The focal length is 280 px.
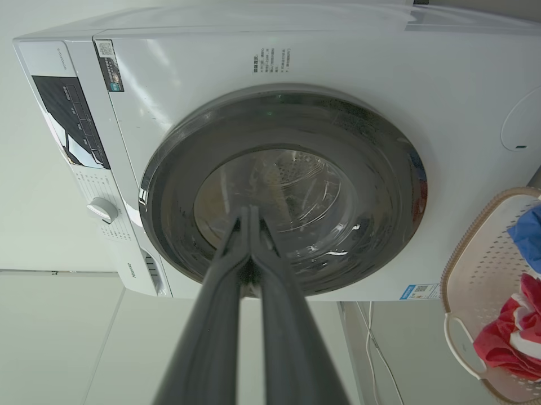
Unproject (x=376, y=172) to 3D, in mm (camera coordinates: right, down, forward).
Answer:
(157, -45, 435)

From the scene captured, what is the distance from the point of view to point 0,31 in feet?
2.69

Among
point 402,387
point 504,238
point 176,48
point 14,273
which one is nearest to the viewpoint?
point 176,48

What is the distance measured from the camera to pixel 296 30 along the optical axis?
33.9cm

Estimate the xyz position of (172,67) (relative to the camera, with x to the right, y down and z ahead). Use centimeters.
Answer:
(-12.9, -17.7, 35.2)

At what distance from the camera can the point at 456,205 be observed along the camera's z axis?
53.3 centimetres

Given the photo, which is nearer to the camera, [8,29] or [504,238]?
[504,238]

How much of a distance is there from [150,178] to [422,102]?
40.6 centimetres

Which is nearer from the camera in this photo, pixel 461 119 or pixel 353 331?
pixel 461 119

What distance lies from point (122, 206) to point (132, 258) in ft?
0.52

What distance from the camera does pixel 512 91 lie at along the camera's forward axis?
40.4cm

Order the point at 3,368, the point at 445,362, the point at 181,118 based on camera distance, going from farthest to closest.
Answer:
the point at 3,368
the point at 445,362
the point at 181,118

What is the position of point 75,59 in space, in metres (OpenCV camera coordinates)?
(-0.257, -0.189, 0.339)

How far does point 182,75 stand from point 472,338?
2.114ft

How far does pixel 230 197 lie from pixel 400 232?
1.020ft

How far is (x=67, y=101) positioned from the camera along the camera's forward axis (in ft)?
1.23

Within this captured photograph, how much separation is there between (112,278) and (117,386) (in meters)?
0.69

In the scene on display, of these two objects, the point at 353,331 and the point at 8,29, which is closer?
the point at 8,29

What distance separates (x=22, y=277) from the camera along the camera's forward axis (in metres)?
1.76

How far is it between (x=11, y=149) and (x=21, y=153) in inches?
1.65

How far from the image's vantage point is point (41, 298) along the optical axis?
1.62m

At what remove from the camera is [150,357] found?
134.5 centimetres

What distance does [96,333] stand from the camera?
1.45m
